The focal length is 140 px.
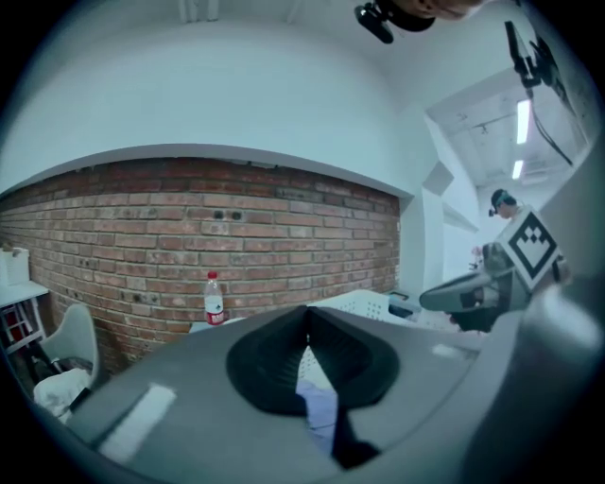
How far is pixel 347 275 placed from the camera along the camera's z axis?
0.746 meters

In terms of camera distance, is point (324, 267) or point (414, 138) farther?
point (414, 138)

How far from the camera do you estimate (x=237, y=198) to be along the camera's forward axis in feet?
1.789

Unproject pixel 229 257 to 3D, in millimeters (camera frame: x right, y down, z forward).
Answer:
(-298, 79, 529)

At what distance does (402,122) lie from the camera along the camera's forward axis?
0.806m

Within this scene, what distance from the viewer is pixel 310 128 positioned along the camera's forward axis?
51.7 cm

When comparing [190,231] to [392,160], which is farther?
[392,160]

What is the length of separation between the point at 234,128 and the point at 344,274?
82.2 centimetres

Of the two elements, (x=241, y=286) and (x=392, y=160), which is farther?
(x=392, y=160)

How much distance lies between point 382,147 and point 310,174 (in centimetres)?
48.1

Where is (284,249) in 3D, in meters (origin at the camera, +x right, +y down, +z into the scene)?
(-0.087, 0.049, 0.617)

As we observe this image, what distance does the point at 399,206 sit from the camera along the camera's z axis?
95.0cm

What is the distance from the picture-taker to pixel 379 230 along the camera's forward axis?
0.852m

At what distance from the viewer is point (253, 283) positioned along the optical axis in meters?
0.563

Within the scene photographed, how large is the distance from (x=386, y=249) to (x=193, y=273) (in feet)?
3.503

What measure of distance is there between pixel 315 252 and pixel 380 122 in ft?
3.098

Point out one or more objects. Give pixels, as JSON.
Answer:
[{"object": "lavender cloth", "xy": [317, 408]}]

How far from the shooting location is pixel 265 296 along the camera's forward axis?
580 millimetres
